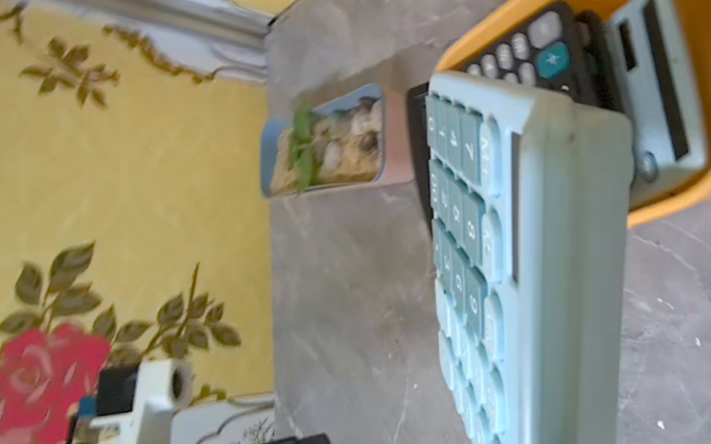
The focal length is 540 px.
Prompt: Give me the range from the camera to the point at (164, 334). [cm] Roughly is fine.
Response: 82 centimetres

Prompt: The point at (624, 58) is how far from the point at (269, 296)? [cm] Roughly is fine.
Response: 67 centimetres

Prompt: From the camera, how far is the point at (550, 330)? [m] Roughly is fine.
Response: 0.08 metres

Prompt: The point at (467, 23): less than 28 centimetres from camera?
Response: nope

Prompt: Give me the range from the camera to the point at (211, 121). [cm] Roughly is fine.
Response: 89 centimetres

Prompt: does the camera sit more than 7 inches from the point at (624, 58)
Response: yep

